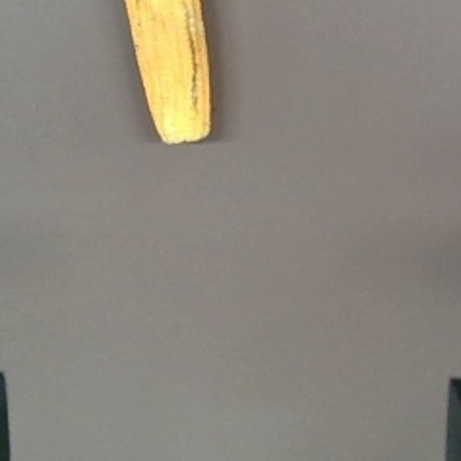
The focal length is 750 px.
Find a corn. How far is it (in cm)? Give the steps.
Position in the image: (165, 30)
Opposite edges: (130, 34), (205, 23)
Size in the image = sqrt((205 - 130)^2 + (34 - 23)^2) = 76 px
Actual size: about 5.1 cm
Distance = focal length * actual size / size in the image = 750 * 5.1 / 76 = 50.3 cm
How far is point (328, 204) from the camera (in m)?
0.57
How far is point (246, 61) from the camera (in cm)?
54.7
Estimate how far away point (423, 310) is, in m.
0.59
